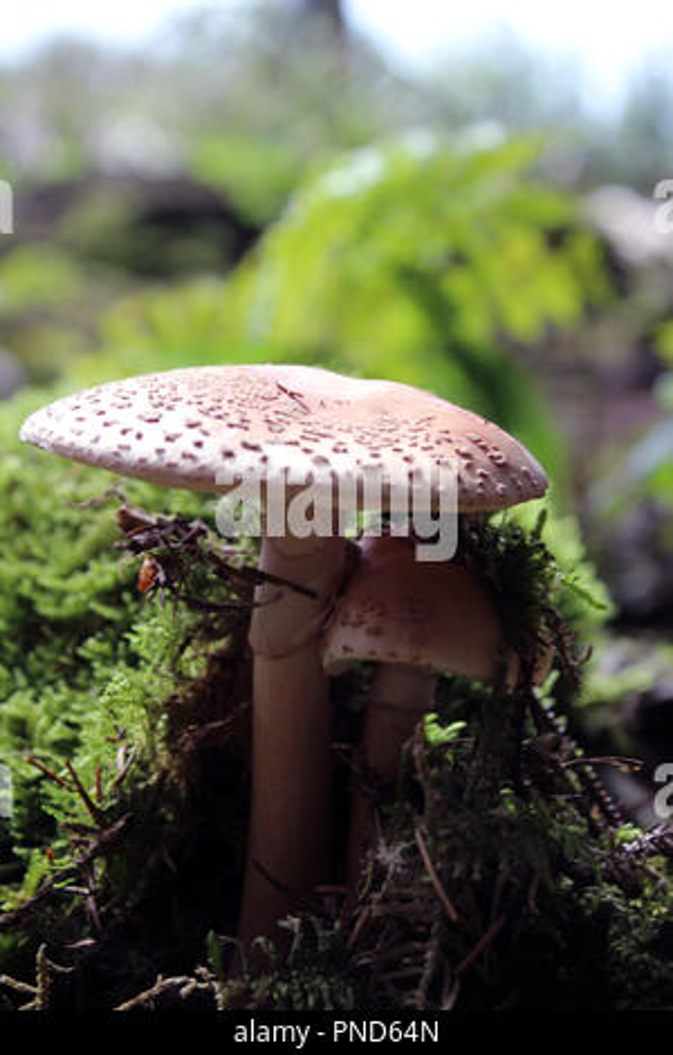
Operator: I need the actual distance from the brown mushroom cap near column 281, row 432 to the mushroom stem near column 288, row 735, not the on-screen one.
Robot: 8 centimetres
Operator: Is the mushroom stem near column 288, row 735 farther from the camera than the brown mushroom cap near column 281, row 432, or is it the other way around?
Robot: the mushroom stem
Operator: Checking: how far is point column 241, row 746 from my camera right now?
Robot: 32 centimetres
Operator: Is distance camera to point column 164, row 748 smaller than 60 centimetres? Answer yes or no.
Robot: yes
